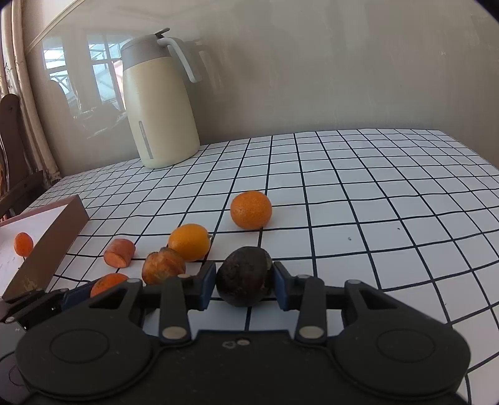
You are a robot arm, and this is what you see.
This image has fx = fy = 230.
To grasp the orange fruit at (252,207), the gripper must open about 3.8 centimetres.
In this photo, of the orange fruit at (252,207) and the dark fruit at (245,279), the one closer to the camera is the dark fruit.
